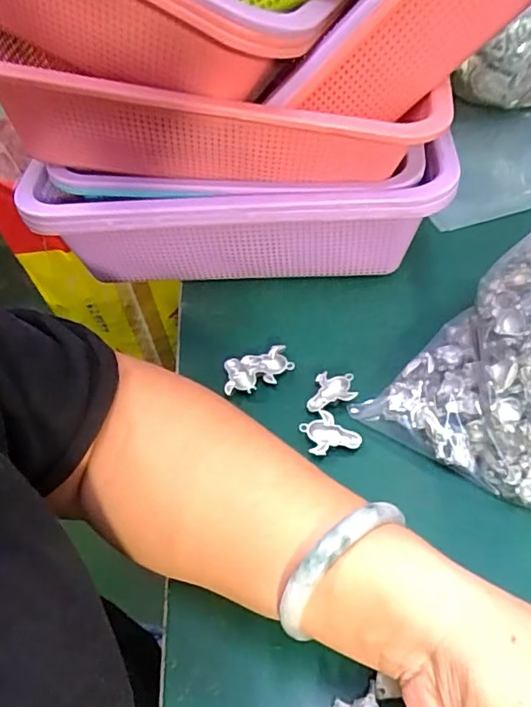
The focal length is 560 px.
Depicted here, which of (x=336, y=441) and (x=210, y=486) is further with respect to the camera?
(x=336, y=441)

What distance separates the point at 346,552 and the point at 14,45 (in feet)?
1.144

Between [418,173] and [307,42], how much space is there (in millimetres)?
119

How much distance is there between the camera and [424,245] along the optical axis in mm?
471

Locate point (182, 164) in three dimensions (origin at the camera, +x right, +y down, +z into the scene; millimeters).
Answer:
(-54, -123, 368)

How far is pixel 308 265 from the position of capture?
423mm

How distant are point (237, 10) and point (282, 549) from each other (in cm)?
24.2

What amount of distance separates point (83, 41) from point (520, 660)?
1.181 ft

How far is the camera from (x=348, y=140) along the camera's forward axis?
33.4 centimetres

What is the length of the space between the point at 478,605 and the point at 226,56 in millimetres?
277

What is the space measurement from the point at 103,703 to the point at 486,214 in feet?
1.508

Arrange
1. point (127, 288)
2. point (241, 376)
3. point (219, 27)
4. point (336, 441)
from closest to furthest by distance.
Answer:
point (219, 27) < point (336, 441) < point (241, 376) < point (127, 288)

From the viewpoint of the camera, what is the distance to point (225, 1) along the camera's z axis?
0.850ft

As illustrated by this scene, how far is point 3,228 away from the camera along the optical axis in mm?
828

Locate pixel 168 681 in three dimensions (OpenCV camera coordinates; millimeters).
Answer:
(-46, 156, 260)

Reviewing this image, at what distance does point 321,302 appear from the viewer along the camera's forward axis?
428mm

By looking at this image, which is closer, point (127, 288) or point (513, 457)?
point (513, 457)

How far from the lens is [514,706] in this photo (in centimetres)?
16.1

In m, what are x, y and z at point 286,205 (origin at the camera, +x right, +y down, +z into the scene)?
(0.013, -0.095, 0.363)

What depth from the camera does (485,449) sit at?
0.321 metres

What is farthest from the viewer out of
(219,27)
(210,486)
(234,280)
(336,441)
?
(234,280)

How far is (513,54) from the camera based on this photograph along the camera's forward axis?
1.758 ft

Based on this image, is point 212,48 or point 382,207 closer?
point 212,48
